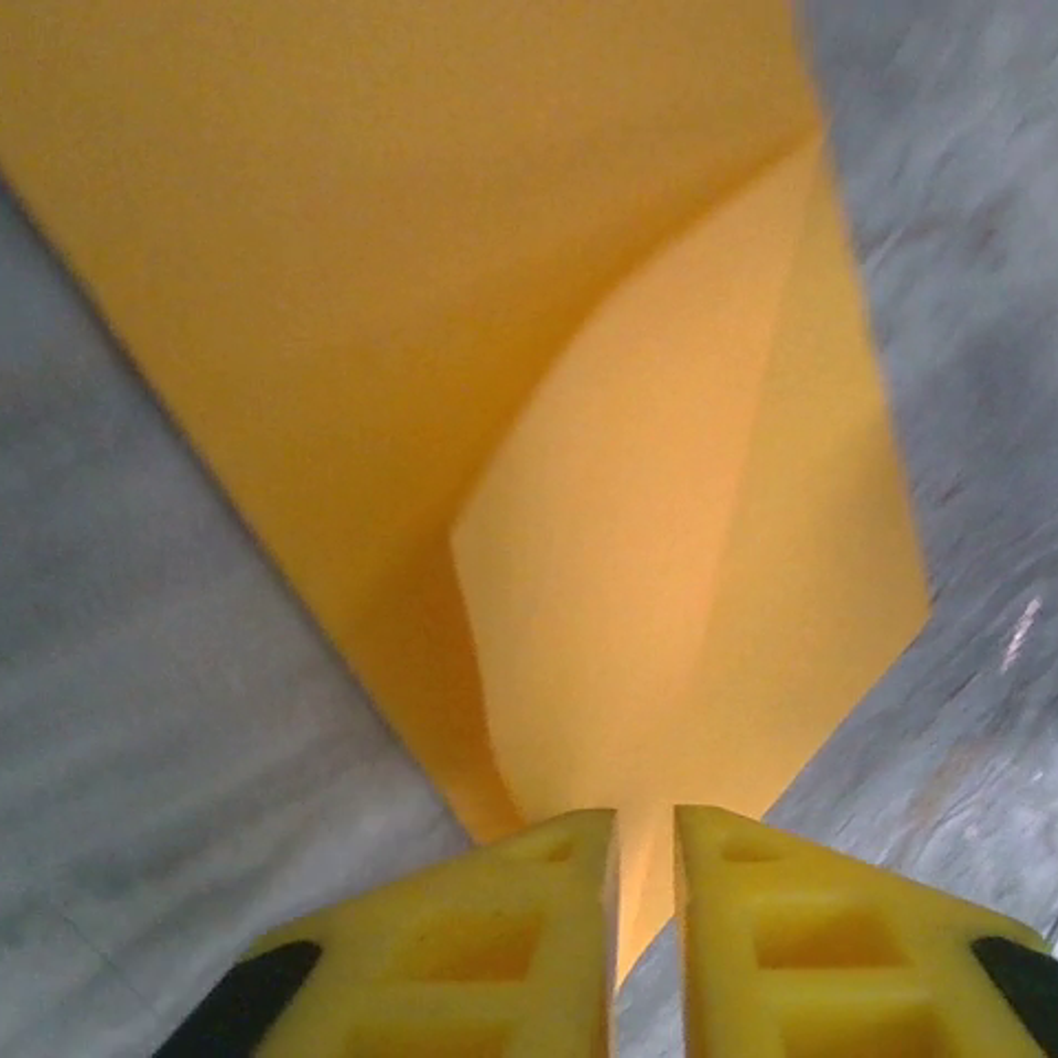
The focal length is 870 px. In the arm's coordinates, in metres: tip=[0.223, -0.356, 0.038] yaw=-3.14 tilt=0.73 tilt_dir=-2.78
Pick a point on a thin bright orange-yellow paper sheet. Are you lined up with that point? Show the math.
Thin bright orange-yellow paper sheet: pixel (479, 281)
Where the gripper would land if lowered straight down: (509, 765)
Offset right in the picture ≈ -0.003 m
Offset up in the picture ≈ 0.060 m
Picture right, in the arm's axes = (cos(yaw), sin(yaw)) = (cos(-3.14), sin(-3.14)) = (-1.000, -0.002)
Picture up, in the arm's axes = (-sin(yaw), cos(yaw)) = (0.002, -1.000)
Move = offset right * picture right + offset up * picture up = -0.003 * (-1.000, -0.002) + 0.060 * (0.002, -1.000) = (0.003, -0.060) m
New position = tip + move = (0.223, -0.356) + (0.003, -0.060) = (0.226, -0.416) m
Distance to move = sqrt(0.003^2 + (-0.060)^2) = 0.060 m
Lined up (within 0.02 m)? 0.060 >= 0.02, so no
